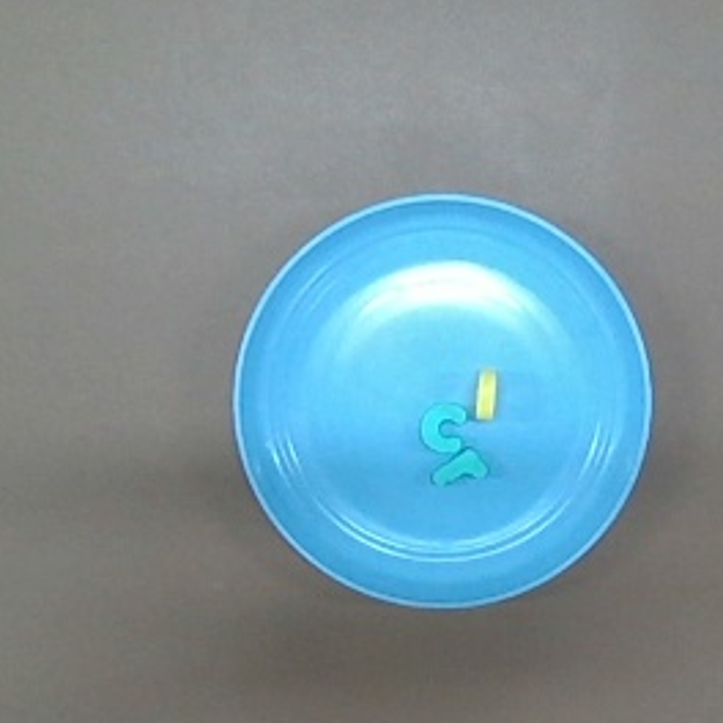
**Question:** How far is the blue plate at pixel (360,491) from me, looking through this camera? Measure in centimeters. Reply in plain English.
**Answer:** From the viewpoint of this photo, the blue plate at pixel (360,491) is 52.5 centimeters away.

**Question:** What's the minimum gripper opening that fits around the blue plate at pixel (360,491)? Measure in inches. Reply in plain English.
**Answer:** The blue plate at pixel (360,491) measures 7.8 inches across.

